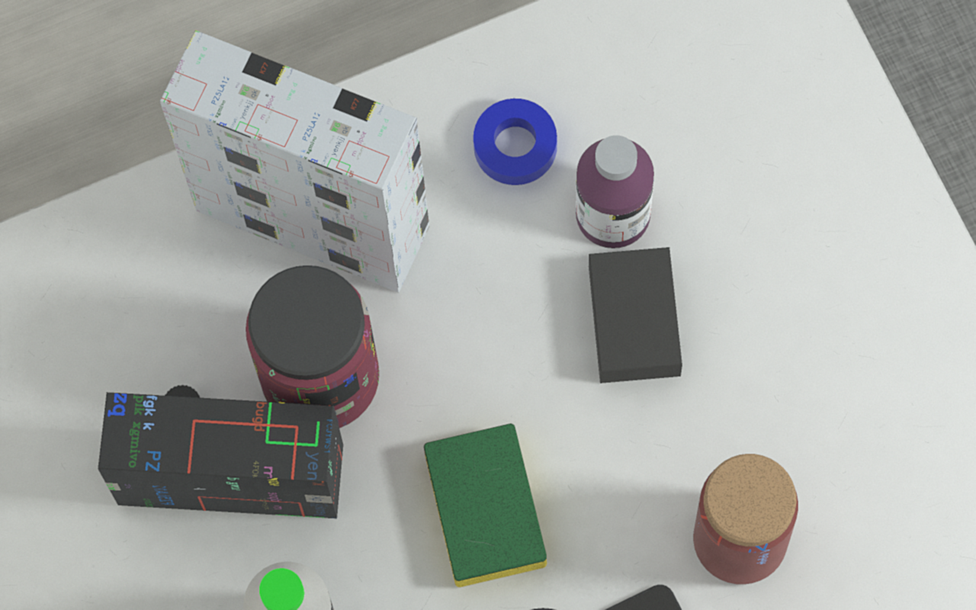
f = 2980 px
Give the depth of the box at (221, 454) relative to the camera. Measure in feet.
6.9 feet or so.
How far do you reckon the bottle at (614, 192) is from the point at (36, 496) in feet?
Looks like 1.6 feet.
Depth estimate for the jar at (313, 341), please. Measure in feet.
It's 6.9 feet away.
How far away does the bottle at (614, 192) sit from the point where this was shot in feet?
That's 7.1 feet.
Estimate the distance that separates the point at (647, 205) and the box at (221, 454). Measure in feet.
That's roughly 1.2 feet.
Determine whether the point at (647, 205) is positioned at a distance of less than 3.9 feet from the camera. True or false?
false
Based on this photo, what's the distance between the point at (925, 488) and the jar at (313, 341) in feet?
About 1.5 feet.
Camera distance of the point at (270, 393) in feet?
Around 7.1 feet.
